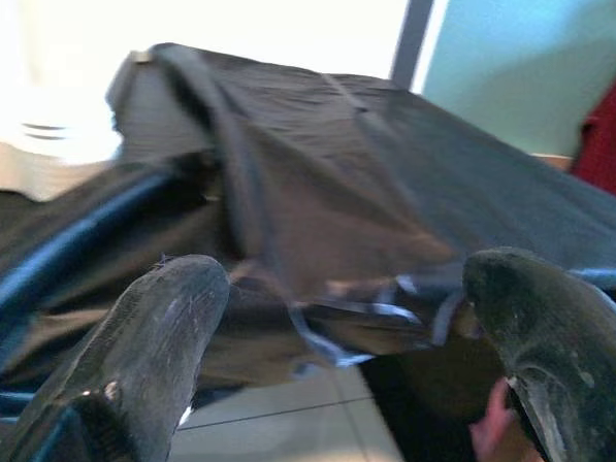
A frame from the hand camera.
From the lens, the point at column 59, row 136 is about ten inches away.
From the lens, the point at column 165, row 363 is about three inches away.
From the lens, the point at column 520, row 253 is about three inches away.
